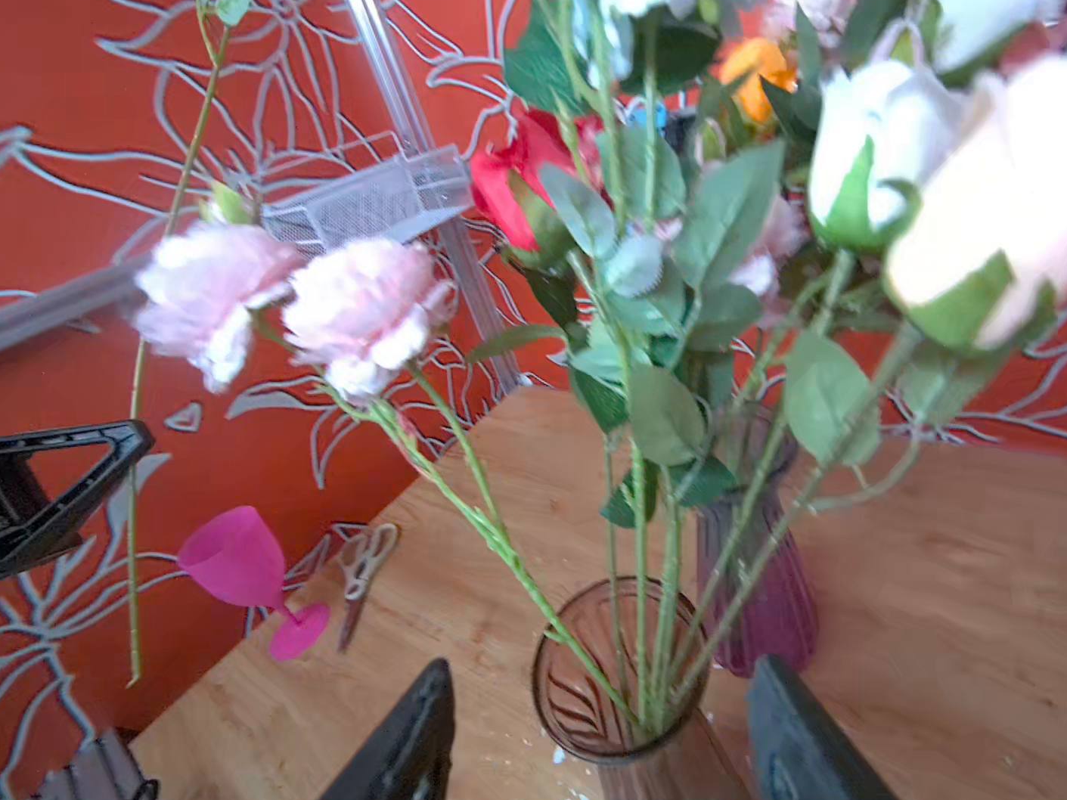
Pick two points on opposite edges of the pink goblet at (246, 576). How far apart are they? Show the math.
Real size ≈ 18.7 cm
Edge pixels: (207, 523), (303, 652)
Size in pixels = √((303 - 207)² + (652 - 523)²) = 161 px
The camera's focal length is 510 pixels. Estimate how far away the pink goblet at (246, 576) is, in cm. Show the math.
Depth = focal length · real size / size in pixels = 510 · 18.7 / 161 = 59.2 cm
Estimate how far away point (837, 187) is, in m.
0.17
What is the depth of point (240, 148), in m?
0.66
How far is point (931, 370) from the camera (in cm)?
15.8
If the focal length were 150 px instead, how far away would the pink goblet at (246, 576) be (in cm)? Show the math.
Depth = focal length · real size / size in pixels = 150 · 18.7 / 161 = 17.4 cm
